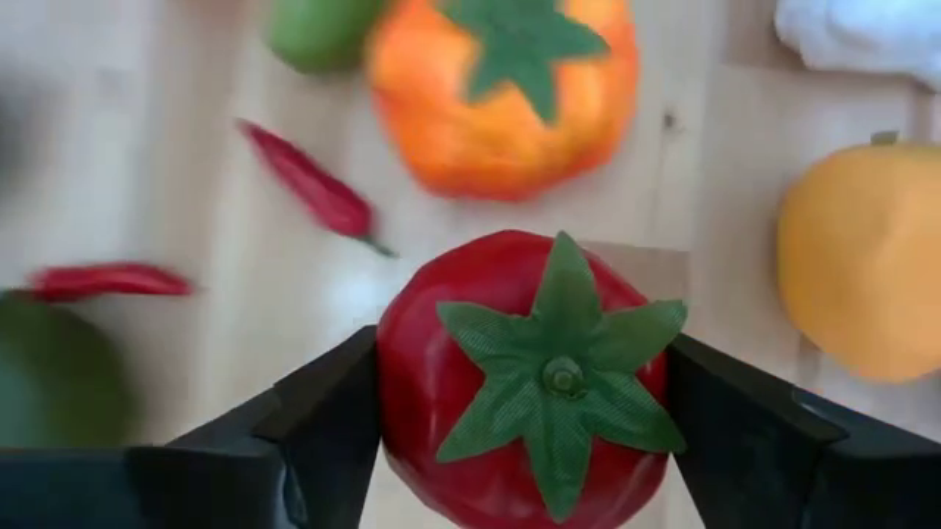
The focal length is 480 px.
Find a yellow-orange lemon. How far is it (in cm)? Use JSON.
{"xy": [862, 257], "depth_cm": 13.4}
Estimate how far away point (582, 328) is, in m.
0.079
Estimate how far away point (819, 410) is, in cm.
6.7
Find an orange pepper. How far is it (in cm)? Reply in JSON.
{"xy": [502, 90], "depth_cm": 12.2}
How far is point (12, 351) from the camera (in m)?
0.143
